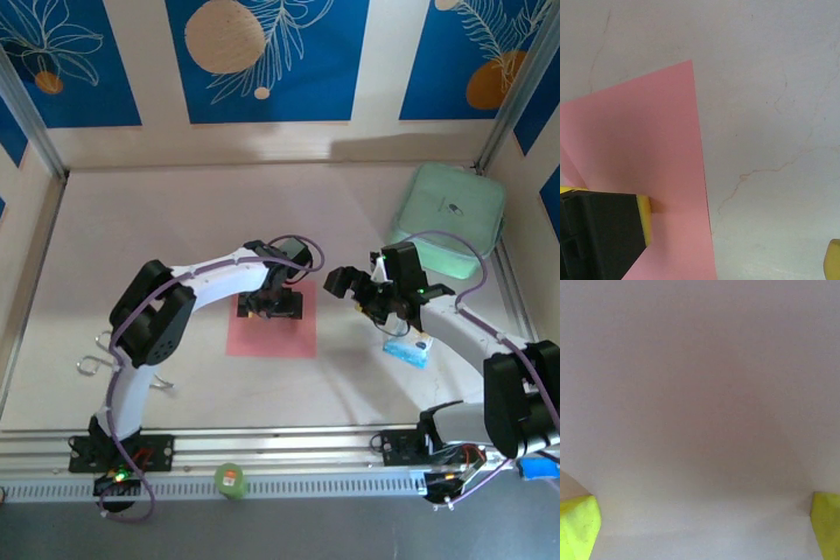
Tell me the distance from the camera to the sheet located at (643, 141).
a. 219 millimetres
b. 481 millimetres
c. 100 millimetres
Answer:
a. 219 millimetres
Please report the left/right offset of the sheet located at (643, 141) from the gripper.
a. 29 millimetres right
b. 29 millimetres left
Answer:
b. 29 millimetres left
